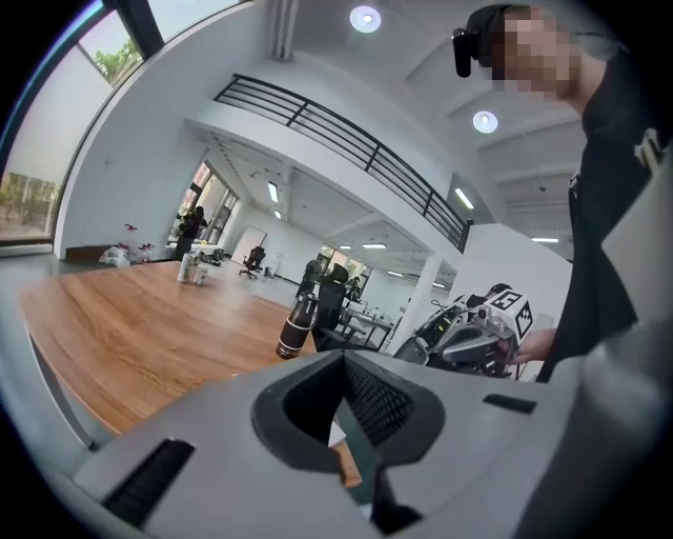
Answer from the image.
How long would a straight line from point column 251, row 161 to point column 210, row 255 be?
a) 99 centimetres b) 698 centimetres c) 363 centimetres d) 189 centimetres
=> c
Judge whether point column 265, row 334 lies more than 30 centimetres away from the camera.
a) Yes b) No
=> a
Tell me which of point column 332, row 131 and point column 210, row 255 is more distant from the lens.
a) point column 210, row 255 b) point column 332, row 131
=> a
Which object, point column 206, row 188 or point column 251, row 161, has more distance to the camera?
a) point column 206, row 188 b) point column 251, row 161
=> a
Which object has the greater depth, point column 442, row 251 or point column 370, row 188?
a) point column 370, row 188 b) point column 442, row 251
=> b
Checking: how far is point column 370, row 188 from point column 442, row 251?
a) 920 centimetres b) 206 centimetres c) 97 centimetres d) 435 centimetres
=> b
